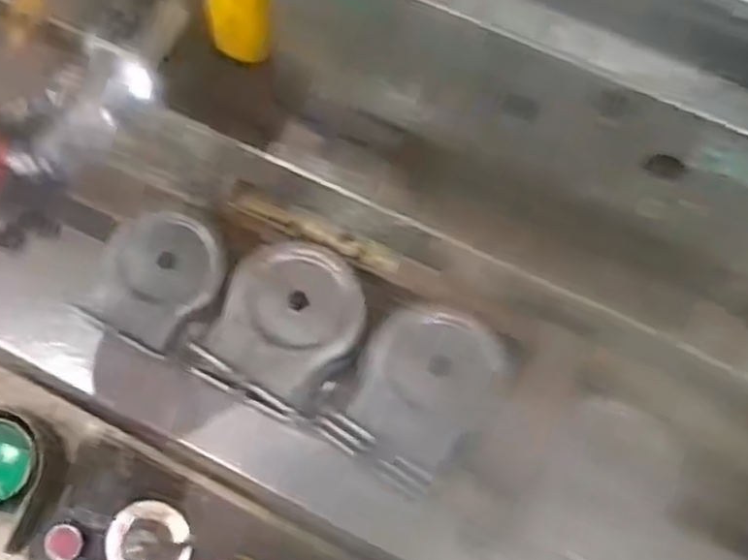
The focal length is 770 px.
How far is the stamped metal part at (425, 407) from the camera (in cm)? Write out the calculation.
Endpoints: (478, 320), (378, 470)
True size ~ 13.3 cm
Apparent size = sqrt((478 - 378)**2 + (470 - 320)**2) = 180 px
Distance = focal length * true size / apparent size = 770 * 13.3 / 180 = 56.9 cm
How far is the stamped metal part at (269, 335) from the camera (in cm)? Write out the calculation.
Endpoints: (329, 251), (248, 392)
True size ~ 12.4 cm
Apparent size = sqrt((329 - 248)**2 + (392 - 251)**2) = 163 px
Distance = focal length * true size / apparent size = 770 * 12.4 / 163 = 58.6 cm
